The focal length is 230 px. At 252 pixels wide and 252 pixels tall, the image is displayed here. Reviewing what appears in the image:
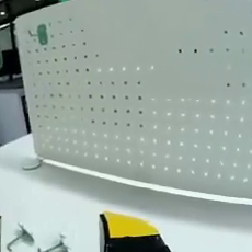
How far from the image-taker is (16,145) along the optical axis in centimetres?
67.4

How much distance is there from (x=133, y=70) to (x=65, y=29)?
16.2 cm

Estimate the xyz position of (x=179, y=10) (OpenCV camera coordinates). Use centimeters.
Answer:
(9.5, -17.3, 32.6)

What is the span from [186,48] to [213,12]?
7.3cm

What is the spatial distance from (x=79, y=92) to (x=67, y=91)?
3.1cm

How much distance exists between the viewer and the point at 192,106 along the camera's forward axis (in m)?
0.373

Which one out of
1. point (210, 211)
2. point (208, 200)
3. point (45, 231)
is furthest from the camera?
point (208, 200)

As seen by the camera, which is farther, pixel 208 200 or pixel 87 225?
pixel 208 200

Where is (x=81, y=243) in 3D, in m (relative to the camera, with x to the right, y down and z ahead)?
(-0.054, 0.178, 0.314)

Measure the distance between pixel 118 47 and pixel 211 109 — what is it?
18.9 cm

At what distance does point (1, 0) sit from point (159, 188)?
16.000 feet

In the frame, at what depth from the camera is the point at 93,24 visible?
391 millimetres

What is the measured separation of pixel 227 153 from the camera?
14.54 inches

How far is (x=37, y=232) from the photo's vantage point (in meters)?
0.328

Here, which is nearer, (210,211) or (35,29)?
(210,211)

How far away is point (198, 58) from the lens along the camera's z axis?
1.119ft

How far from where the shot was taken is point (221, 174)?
1.263ft

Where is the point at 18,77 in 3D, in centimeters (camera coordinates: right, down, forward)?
(-148.3, -68.3, 291.4)

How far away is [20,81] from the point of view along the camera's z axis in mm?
2694

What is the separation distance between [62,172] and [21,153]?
0.599 feet

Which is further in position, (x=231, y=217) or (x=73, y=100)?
(x=73, y=100)

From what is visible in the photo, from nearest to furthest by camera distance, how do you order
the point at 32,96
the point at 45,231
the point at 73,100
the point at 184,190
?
1. the point at 45,231
2. the point at 184,190
3. the point at 73,100
4. the point at 32,96

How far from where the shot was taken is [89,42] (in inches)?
16.06
